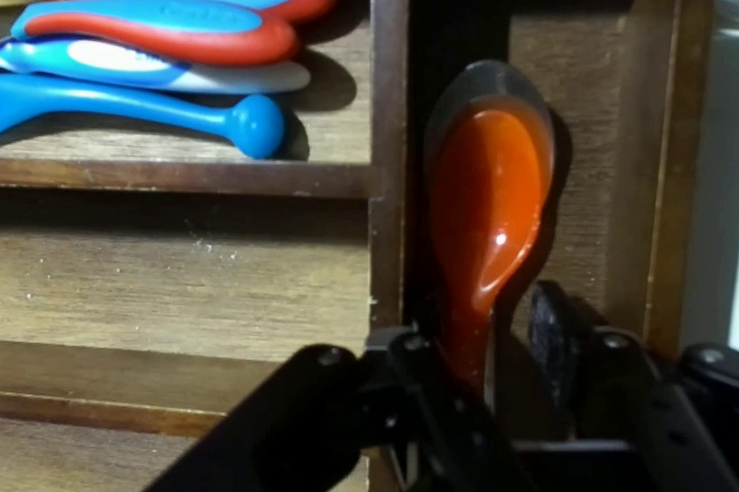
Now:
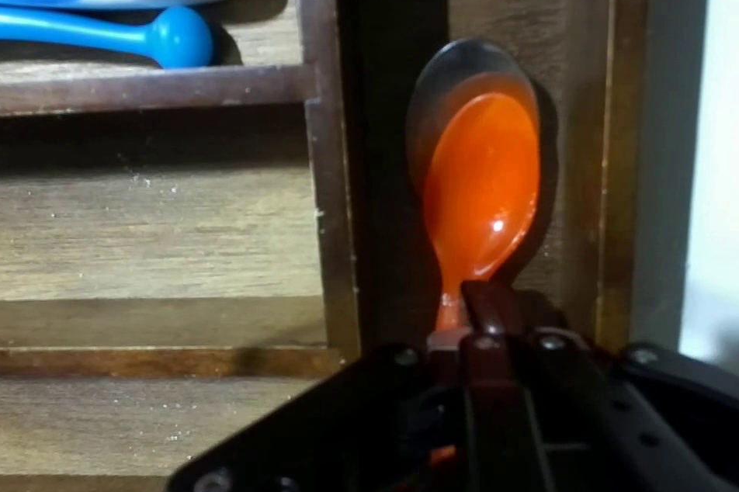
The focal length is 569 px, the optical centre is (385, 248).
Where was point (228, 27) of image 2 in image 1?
[299, 114]
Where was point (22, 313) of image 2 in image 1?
[79, 361]
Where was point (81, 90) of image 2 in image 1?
[167, 171]
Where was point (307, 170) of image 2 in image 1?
[361, 252]
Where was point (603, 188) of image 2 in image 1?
[647, 302]
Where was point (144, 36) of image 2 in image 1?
[224, 119]
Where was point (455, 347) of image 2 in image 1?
on the gripper
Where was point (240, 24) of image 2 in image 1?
[310, 112]
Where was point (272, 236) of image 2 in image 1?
[320, 307]
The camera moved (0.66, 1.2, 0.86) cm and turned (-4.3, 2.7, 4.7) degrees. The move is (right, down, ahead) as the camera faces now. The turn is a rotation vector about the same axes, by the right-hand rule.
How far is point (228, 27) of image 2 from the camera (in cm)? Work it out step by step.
Same point in image 1: (299, 114)
Lens distortion: small
Without the rotation = (299, 114) rotated by (4.3, -2.7, -4.7) degrees = (256, 76)
Parallax in y = 76 - 27 = 49 px
Pixels from centre = 76 - 248 = -172 px
Depth = (focal length * move down - pixels from centre * move ahead) / parallax = (569 * 1.2 - (-172) * 0.86) / 49 = (682.8 - (-147.92)) / 49 = 830.72 / 49 = 17.0 cm
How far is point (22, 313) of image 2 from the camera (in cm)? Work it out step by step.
Same point in image 1: (79, 361)
Lens distortion: small
Without the rotation = (79, 361) rotated by (4.3, -2.7, -4.7) degrees = (57, 346)
Parallax in x = 57 - 22 = 35 px
Pixels from centre = 57 - 385 = -328 px
Depth = (focal length * move right - pixels from centre * move ahead) / parallax = (569 * 0.66 - (-328) * 0.86) / 35 = (375.54 - (-282.08)) / 35 = 657.62 / 35 = 18.8 cm
